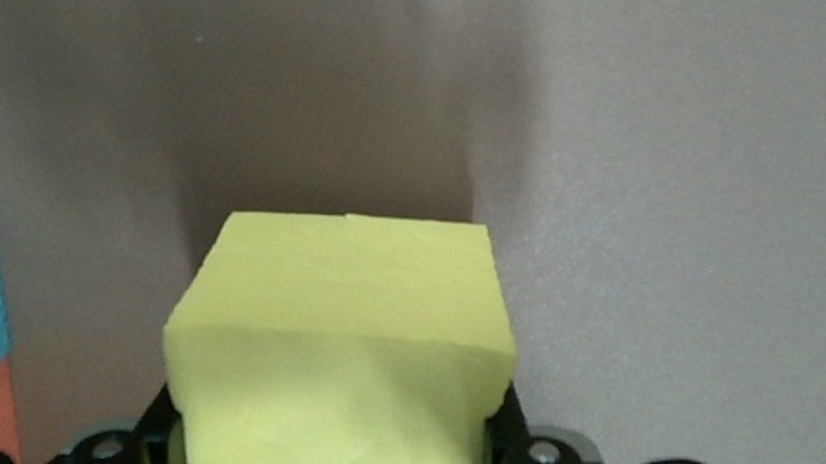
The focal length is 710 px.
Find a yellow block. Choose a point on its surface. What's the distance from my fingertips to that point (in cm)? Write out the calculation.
Where the fingertips would meet: pixel (345, 409), depth ≈ 16.4 cm
Yellow block: pixel (341, 344), depth ≈ 12.3 cm
Forward = object depth − fingertip depth = 12.3 − 16.4 = -4.1 cm
Right of the fingertips ≈ 0.2 cm
Down from the fingertips ≈ -2.7 cm
Distance = √(forward² + right² + down²) = √((-4.1)² + 0.2² + (-2.7)²) = 4.9 cm
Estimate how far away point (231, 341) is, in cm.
12.3
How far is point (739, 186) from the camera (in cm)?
18.3
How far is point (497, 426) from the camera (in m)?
0.127
